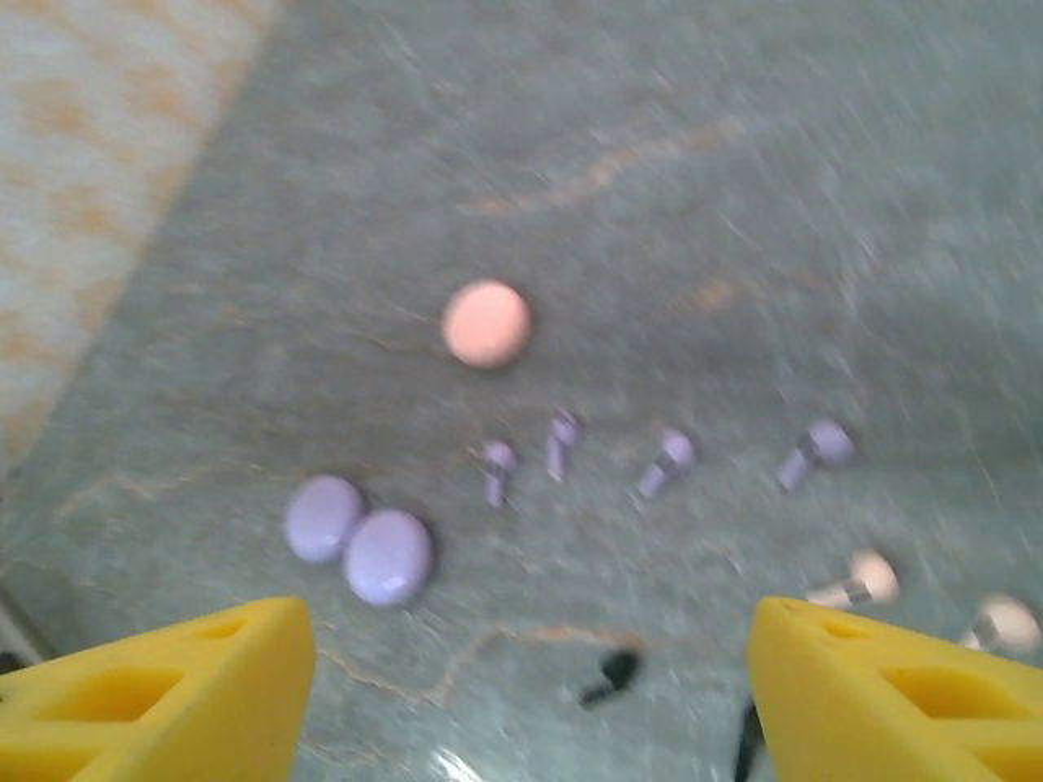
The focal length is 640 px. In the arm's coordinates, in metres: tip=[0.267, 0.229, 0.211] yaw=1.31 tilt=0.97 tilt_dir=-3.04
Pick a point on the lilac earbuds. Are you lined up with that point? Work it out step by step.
Lilac earbuds: pixel (668, 461)
Spot straight below the gripper: (758, 656)
Gap right in the image ≈ -0.025 m
Gap up in the image ≈ 0.081 m
Image right, in the arm's axes = (cos(yaw), sin(yaw)) = (cos(1.31), sin(1.31)) = (0.258, 0.966)
Image up, in the arm's axes = (-sin(yaw), cos(yaw)) = (-0.966, 0.258)
Move = gap right * image right + gap up * image up = -0.025 * (0.258, 0.966) + 0.081 * (-0.966, 0.258) = (-0.085, -0.003) m
New position = tip + move = (0.267, 0.229) + (-0.085, -0.003) = (0.182, 0.226) m
Length of the move = sqrt((-0.085)^2 + (-0.003)^2) = 0.085 m
Lined up (within 0.02 m)? 0.085 >= 0.02, so no
